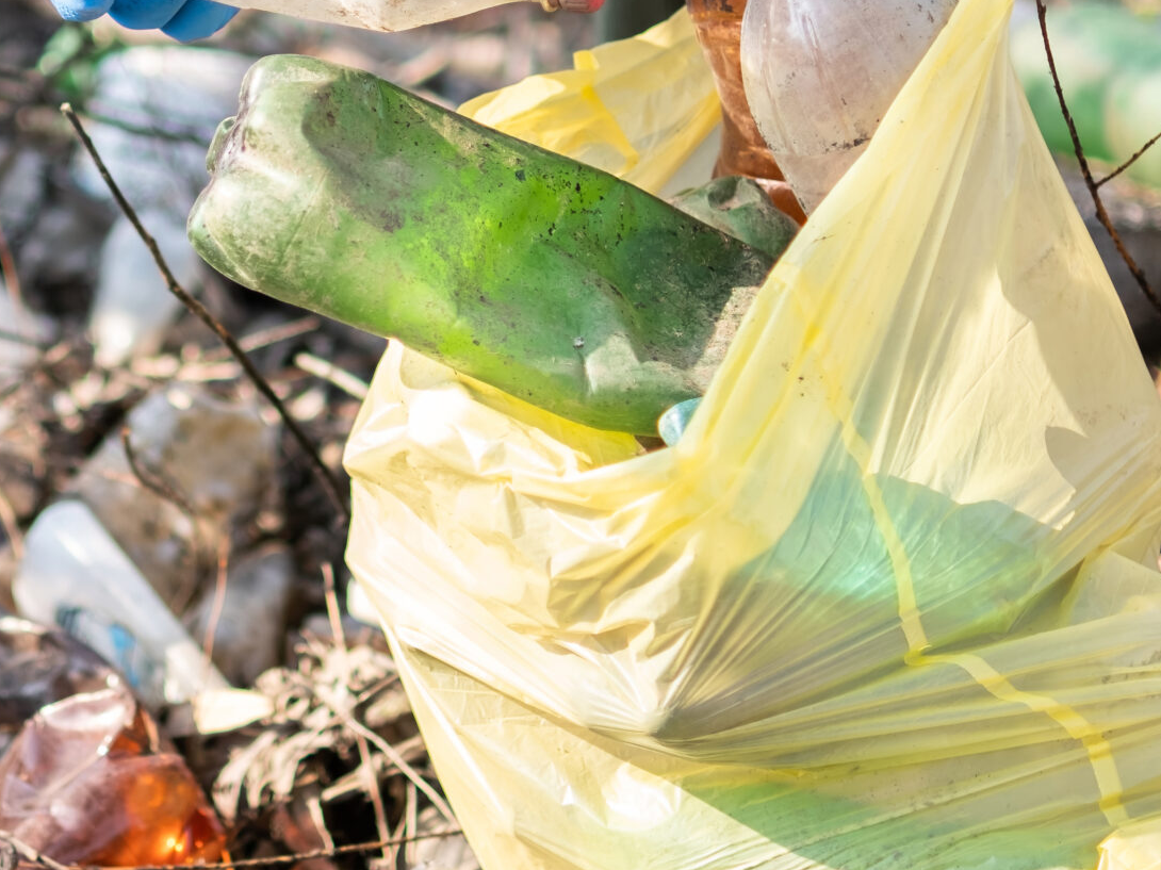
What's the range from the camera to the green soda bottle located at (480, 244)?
82.6cm
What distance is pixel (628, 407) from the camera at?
81.8cm
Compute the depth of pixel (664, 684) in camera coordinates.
75.9cm
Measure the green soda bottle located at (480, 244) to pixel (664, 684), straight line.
17.2cm
